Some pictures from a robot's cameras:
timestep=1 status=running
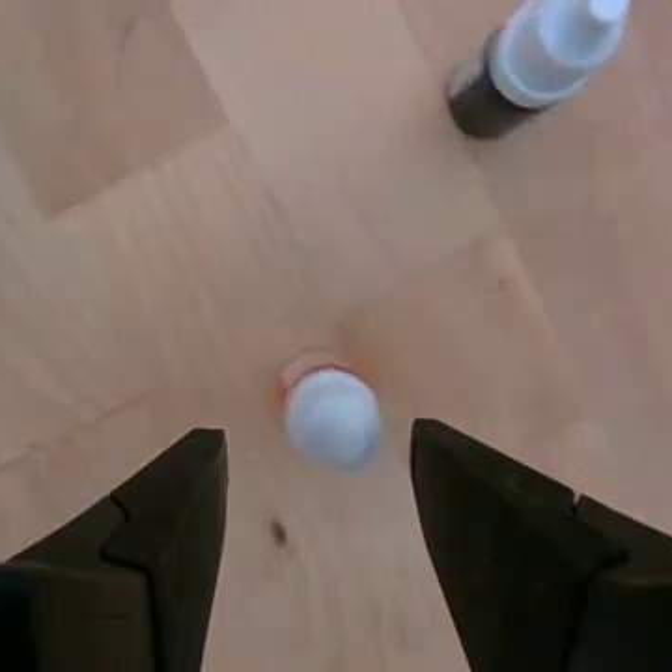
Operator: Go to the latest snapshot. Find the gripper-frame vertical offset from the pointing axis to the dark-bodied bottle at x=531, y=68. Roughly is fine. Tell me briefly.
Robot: Jog 64 millimetres up.
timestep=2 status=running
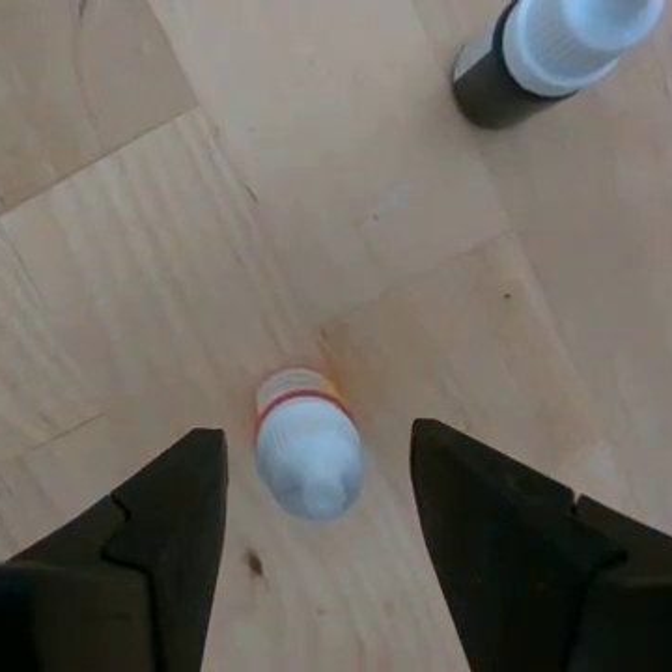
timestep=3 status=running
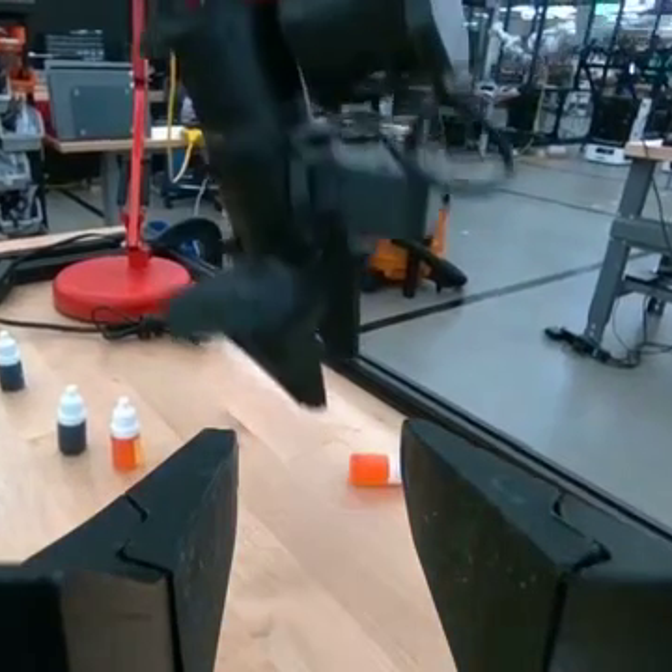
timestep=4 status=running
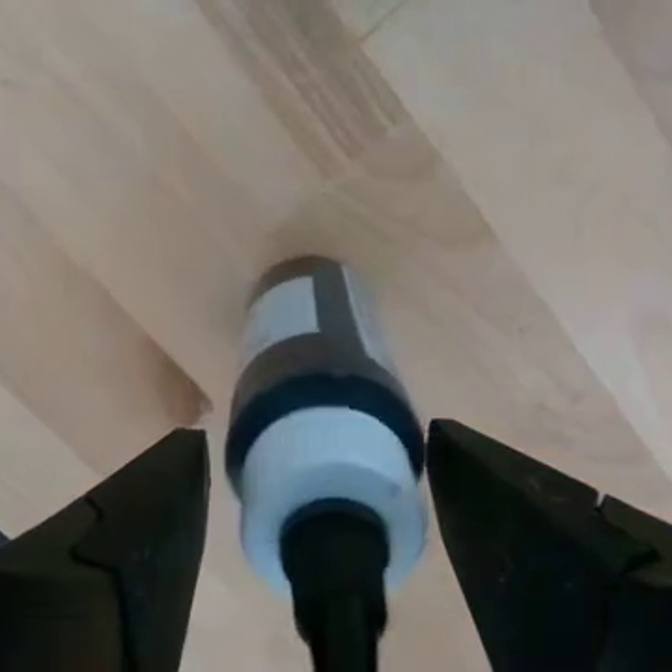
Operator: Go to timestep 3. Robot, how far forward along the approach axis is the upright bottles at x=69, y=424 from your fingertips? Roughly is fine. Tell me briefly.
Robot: 256 millimetres.
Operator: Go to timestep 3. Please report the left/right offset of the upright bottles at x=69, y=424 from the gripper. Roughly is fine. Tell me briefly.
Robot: Something like 138 millimetres to the left.
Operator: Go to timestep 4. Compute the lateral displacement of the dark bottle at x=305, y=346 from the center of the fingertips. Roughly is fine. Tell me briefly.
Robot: It's 3 millimetres to the left.
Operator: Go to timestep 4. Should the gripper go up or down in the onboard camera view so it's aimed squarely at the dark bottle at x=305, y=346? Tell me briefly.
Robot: Up, as the camera sees it.
